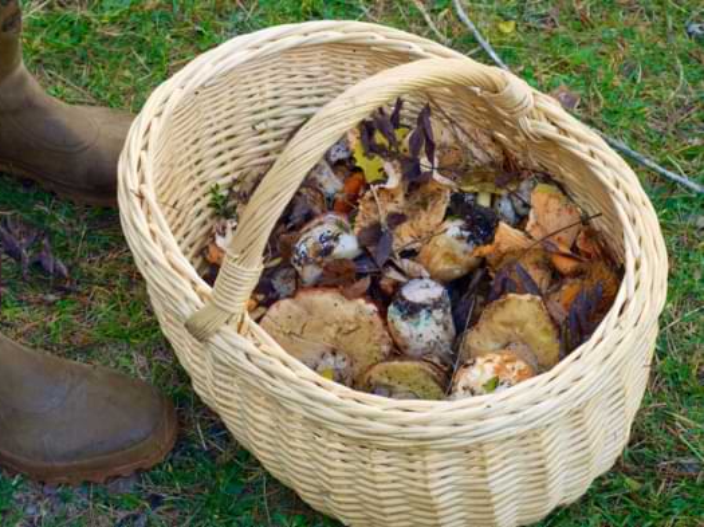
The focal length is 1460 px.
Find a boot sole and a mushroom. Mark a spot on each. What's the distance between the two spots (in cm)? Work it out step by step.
Boot sole: at (24, 465), depth ≈ 138.9 cm
Mushroom: at (329, 331), depth ≈ 134.8 cm
Offset across the image ≈ 31.6 cm
Depth offset = 138.9 − 134.8 = 4.1 cm
Total distance = √(offset across the image² + depth offset²) = √(31.6² + 4.1²) = 31.9 cm
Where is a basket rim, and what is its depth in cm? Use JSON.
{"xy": [301, 374], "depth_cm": 118.5}
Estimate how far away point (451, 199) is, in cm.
145.3
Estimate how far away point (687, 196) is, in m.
1.62
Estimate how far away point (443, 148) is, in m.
1.49
